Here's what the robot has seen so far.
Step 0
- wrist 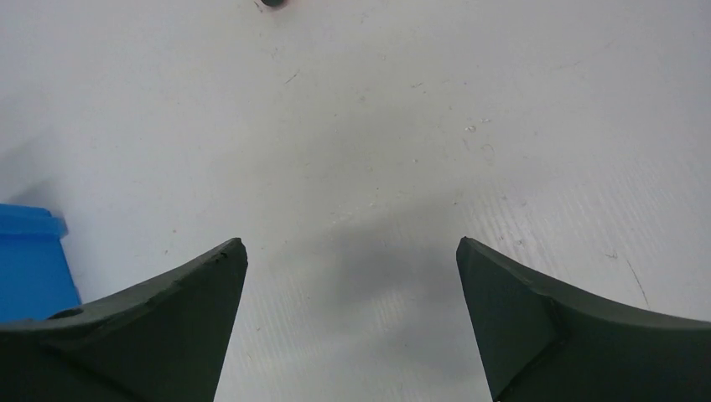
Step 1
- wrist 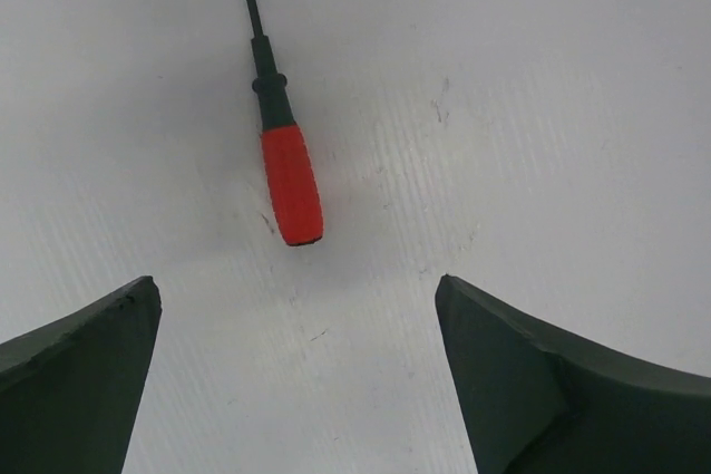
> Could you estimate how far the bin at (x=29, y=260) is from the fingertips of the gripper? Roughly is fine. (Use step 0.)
Measured from the fingertips, the bin at (x=29, y=260) is 26cm away.
